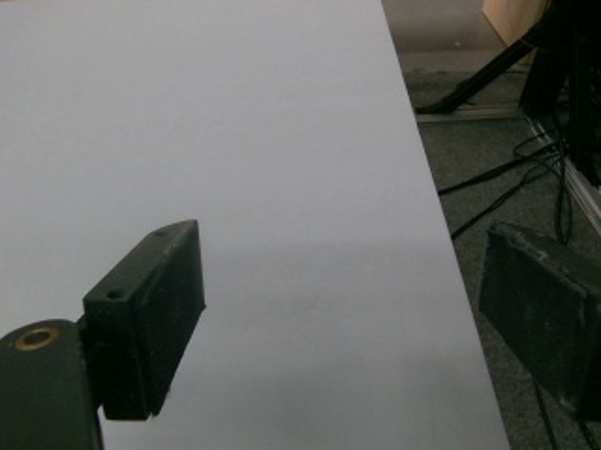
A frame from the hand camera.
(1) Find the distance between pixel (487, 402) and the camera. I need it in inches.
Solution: 4.4 inches
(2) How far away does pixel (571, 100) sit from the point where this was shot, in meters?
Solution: 1.115 meters
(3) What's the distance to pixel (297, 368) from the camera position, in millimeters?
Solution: 125 millimeters
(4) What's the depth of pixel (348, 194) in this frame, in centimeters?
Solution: 17.4 centimeters
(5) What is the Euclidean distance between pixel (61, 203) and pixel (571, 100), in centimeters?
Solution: 131.4 centimeters
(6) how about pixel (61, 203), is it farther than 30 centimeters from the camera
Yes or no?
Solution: No
